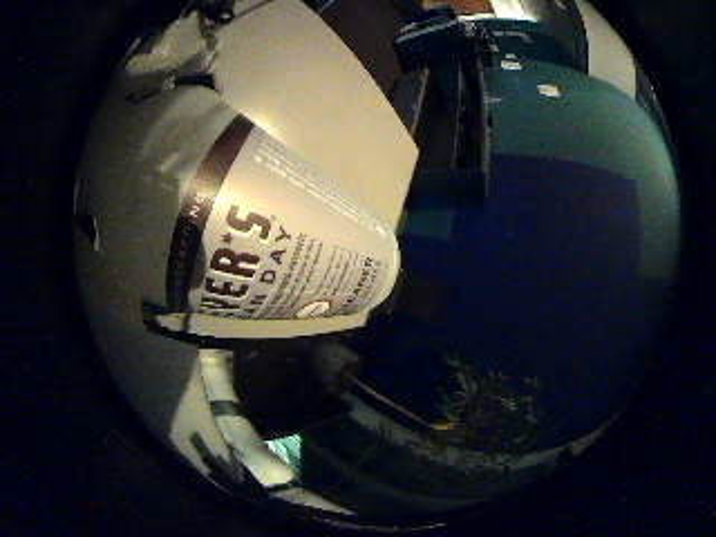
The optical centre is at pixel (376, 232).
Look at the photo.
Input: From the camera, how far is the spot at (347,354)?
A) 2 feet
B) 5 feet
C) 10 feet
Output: B
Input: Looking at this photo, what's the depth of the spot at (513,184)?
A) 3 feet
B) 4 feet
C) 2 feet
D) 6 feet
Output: B
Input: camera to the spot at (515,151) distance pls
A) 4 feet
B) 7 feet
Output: A
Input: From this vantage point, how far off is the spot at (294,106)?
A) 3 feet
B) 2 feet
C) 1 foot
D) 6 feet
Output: C
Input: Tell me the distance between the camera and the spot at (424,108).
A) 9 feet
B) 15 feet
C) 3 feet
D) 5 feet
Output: D
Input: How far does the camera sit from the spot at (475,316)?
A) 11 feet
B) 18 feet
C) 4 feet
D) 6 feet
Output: C
